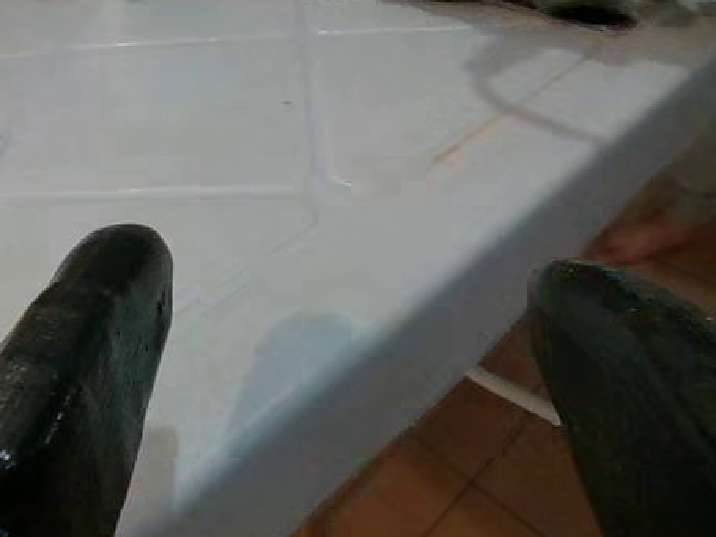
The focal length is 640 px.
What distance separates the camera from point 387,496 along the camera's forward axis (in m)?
0.914

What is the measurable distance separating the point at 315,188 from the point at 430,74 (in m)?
0.072

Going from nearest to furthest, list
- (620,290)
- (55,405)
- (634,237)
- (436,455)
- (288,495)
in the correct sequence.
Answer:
1. (55,405)
2. (620,290)
3. (288,495)
4. (436,455)
5. (634,237)

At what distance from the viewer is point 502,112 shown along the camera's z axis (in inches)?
7.85

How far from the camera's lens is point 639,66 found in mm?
212

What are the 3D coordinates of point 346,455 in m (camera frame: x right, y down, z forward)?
(-0.003, 0.042, 0.148)

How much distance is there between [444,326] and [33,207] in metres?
0.123

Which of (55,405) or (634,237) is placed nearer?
(55,405)

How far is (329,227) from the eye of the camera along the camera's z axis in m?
0.165

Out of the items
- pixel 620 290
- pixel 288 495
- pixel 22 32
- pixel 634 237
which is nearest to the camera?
pixel 620 290

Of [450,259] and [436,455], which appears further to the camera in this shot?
[436,455]

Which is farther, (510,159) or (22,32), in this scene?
(22,32)

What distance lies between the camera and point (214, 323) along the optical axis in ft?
0.468

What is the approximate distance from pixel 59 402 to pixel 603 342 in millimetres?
63

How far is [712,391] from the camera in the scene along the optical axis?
0.223 feet

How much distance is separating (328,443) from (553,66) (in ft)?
0.492

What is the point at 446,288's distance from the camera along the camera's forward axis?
0.499 ft

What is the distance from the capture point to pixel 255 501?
5.08 inches

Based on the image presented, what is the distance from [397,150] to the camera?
18.9 cm

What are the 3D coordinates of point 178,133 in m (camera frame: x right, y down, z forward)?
(-0.060, -0.045, 0.206)

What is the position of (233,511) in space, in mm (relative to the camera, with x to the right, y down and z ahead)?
(-24, 47, 125)

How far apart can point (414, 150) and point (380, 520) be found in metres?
0.798
